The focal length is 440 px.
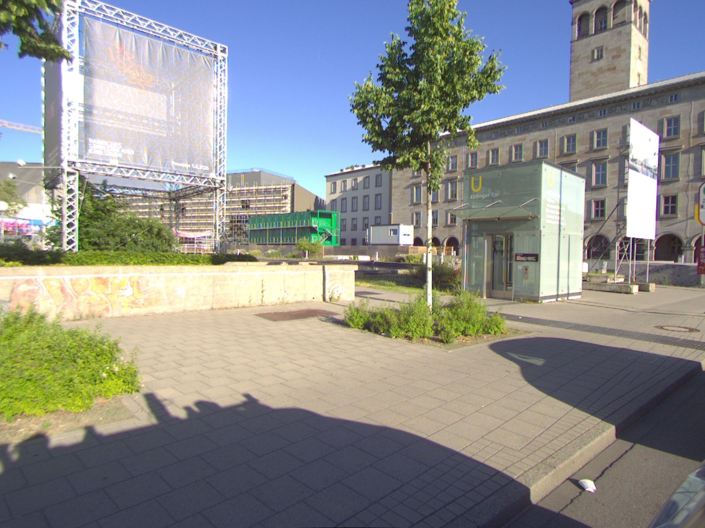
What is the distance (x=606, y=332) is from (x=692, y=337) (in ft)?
4.72

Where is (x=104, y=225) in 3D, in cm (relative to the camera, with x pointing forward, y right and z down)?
(1499, -852, -130)

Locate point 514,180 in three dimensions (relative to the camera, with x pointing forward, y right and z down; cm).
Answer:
(1388, 514, -256)

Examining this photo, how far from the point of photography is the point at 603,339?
24.6 feet

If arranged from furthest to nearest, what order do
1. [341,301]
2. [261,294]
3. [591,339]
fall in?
[341,301], [261,294], [591,339]

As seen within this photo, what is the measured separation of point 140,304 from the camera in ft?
27.9

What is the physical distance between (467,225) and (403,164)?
753cm

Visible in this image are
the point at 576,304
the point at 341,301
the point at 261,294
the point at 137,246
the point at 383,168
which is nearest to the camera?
the point at 383,168

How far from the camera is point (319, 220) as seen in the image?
74405 millimetres

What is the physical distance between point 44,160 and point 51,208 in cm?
184

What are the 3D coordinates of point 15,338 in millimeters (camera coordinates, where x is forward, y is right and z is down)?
(3894, -3005, 639)

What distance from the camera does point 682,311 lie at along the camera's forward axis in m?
11.6

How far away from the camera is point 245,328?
737cm

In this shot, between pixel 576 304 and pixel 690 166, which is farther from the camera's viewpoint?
pixel 690 166

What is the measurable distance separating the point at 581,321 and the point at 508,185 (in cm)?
595

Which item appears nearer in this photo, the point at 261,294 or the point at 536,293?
the point at 261,294

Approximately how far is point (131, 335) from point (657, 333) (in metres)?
9.09

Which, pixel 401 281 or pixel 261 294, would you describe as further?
pixel 401 281

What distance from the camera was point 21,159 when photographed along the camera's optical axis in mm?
13215

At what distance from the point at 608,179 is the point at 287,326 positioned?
55862mm

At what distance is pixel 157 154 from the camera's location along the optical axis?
1495 centimetres

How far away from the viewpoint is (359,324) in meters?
8.00

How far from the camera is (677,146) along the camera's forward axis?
155 ft
